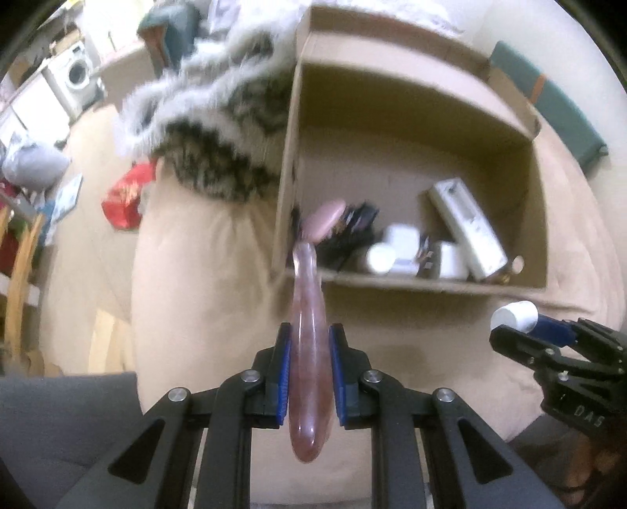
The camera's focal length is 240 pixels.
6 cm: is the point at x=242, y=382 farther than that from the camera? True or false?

true

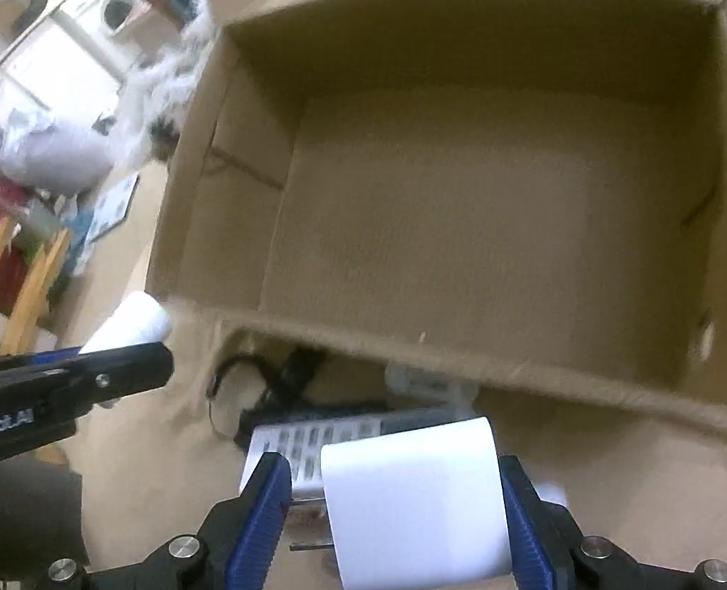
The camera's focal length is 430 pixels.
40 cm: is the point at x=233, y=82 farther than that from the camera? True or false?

false

